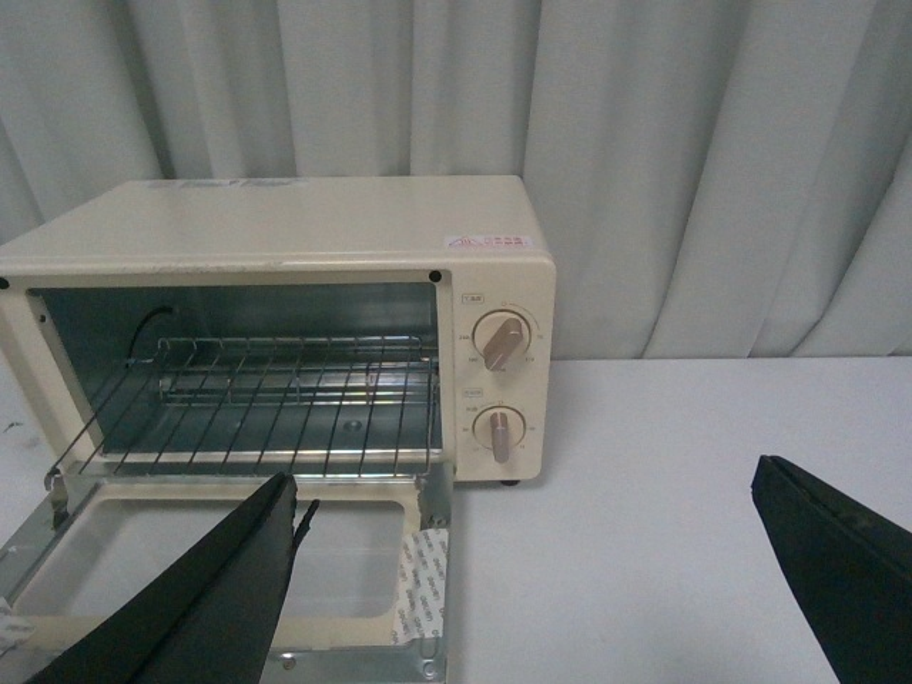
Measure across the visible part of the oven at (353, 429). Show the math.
Physical span: about 34.6 cm
Edge pixels: (42, 429), (542, 429)
Span in pixels = 542 - 42 = 500 px
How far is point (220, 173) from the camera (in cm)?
50.1
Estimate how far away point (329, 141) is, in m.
0.49
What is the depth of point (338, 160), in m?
0.49
